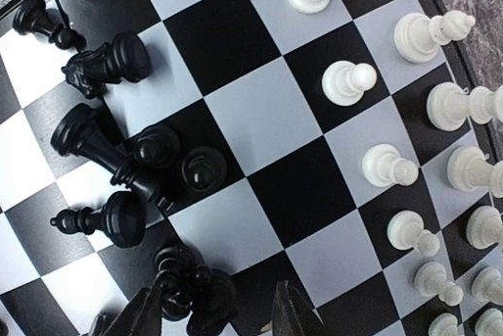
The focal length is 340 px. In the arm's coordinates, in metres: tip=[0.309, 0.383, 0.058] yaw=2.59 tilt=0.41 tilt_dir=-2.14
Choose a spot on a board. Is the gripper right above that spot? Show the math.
Board: pixel (250, 114)
Spot straight below the gripper: (217, 280)
Gap right in the picture ≈ 0.013 m
Gap up in the picture ≈ 0.057 m
Picture right, in the arm's axes = (cos(yaw), sin(yaw)) = (cos(2.59), sin(2.59)) = (-0.852, 0.524)
Picture up, in the arm's axes = (-sin(yaw), cos(yaw)) = (-0.524, -0.852)
Move = gap right × picture right + gap up × picture up = 0.013 × (-0.852, 0.524) + 0.057 × (-0.524, -0.852) = (-0.041, -0.042) m
Target = tip + move = (0.309, 0.383) + (-0.041, -0.042) = (0.268, 0.341) m
Length of the move = √((-0.041)² + (-0.042)²) = 0.059 m
Lined up (within 0.02 m)? 0.059 ≥ 0.02, so no
